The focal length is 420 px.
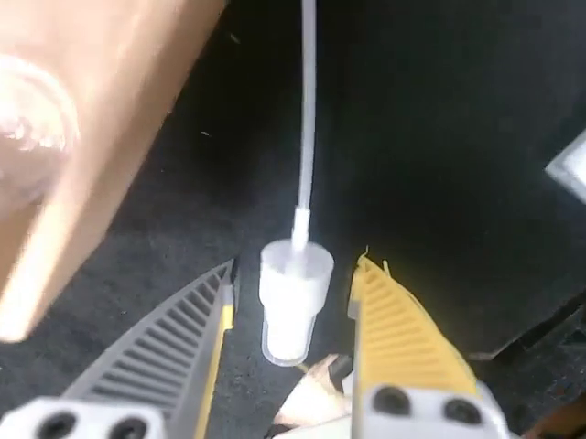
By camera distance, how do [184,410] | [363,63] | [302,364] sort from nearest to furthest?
[184,410]
[363,63]
[302,364]

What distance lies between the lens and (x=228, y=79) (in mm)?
133

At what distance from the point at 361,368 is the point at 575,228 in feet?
0.348

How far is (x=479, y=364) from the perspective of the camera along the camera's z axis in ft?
0.553

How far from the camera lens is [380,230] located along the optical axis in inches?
5.87

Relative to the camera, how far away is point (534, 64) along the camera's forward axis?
12.8cm

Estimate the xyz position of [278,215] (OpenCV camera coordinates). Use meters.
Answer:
(-0.002, 0.001, 0.148)

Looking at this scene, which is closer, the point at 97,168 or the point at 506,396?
the point at 97,168

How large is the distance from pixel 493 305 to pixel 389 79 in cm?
9.4

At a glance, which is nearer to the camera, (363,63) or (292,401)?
(363,63)

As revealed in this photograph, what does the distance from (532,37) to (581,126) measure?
0.111 ft

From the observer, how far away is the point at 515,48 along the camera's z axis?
0.127 m

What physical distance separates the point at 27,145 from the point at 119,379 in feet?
0.318

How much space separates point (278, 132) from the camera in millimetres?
138

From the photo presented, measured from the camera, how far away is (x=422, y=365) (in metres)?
0.089

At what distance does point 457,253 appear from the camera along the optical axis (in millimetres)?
151

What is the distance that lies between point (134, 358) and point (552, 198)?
0.458ft

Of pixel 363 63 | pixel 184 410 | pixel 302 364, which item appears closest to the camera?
pixel 184 410

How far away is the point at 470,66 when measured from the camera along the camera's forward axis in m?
0.129

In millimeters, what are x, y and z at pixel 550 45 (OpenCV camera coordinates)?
(81, -51, 126)

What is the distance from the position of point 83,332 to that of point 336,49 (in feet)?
0.471

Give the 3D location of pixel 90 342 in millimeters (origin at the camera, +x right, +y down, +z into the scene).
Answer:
(-78, 52, 170)

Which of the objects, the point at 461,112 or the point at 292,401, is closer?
the point at 461,112
